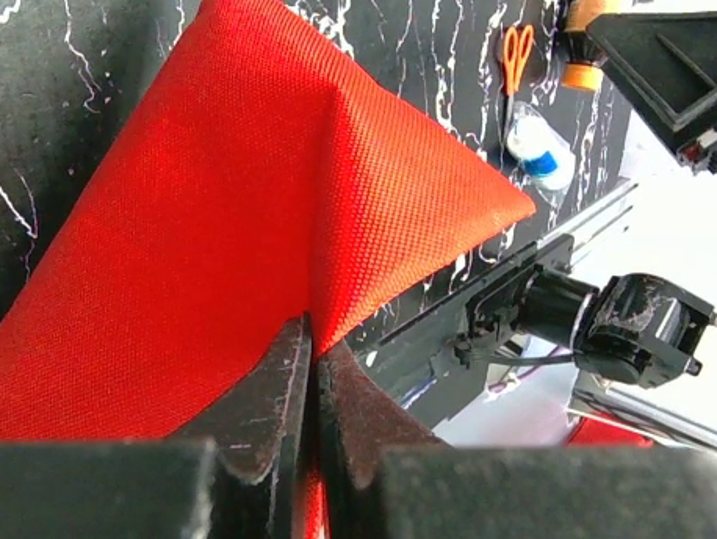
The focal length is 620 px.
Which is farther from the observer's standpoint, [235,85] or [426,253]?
[235,85]

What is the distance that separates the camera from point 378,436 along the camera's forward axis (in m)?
0.080

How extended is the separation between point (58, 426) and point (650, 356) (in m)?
0.443

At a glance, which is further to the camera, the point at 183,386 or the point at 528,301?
the point at 528,301

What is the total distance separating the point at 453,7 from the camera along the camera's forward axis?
36.8 centimetres

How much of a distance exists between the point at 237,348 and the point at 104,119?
117 millimetres

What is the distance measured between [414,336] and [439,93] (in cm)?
17.7

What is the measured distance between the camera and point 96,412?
16.7 cm

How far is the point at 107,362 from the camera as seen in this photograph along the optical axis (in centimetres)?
16.4

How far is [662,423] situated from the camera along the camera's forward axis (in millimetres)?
819

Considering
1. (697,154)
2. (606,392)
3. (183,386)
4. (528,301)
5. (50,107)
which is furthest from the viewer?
(606,392)

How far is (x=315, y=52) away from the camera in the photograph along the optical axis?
0.165m

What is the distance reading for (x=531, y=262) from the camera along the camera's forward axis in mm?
582

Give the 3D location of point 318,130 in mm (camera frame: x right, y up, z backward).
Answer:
(-10, 35, -154)

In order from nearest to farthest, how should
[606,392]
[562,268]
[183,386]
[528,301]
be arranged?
[183,386] < [528,301] < [562,268] < [606,392]

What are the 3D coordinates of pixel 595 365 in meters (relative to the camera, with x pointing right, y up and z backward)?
(0.198, -0.080, -0.527)

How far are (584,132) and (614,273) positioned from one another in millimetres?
300

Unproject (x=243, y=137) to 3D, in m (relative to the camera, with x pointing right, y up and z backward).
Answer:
(-0.030, 0.035, -0.158)

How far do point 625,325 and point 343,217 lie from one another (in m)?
0.423

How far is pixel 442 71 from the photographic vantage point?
14.97 inches

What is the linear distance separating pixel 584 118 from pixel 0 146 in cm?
52.6

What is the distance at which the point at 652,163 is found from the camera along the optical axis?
76.0cm

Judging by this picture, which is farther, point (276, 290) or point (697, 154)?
point (697, 154)
